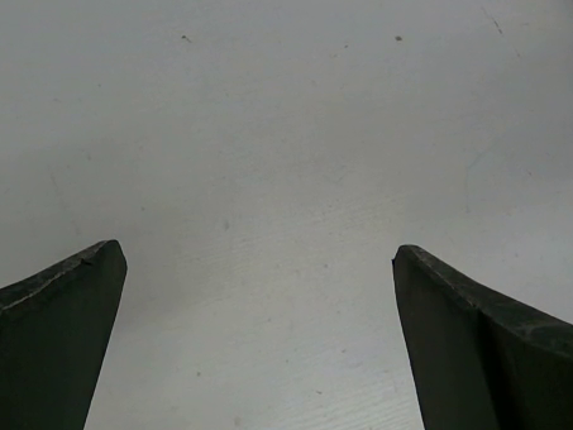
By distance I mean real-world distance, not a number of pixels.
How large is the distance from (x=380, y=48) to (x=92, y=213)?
306 mm

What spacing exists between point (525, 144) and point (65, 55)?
1.425ft

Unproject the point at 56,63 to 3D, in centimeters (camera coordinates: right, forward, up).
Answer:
(-20.1, 42.3, 13.2)

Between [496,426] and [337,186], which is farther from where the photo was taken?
[337,186]

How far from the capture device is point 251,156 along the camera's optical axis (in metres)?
0.43

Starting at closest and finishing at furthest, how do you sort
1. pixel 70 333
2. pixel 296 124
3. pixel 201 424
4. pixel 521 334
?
pixel 521 334, pixel 70 333, pixel 201 424, pixel 296 124

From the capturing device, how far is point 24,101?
41.0cm

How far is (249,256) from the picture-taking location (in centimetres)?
41.0

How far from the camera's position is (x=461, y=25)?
19.74 inches

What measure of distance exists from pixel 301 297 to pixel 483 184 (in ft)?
0.66

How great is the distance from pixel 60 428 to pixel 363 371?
322 millimetres

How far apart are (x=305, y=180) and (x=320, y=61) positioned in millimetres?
120

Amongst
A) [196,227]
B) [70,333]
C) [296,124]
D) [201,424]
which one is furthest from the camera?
[296,124]

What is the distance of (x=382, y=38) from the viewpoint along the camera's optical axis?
0.48 meters

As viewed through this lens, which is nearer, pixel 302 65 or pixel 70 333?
pixel 70 333

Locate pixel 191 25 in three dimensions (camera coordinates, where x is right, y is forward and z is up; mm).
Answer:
(-88, 453, 176)

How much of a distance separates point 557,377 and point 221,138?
38.7 centimetres

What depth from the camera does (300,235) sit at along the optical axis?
0.42 m

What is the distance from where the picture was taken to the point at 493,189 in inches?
18.18

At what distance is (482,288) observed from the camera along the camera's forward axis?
0.352 ft

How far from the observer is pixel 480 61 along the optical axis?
0.49 m

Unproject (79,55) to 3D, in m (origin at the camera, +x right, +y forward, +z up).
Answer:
(-0.184, 0.429, 0.142)

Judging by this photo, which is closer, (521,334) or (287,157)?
(521,334)
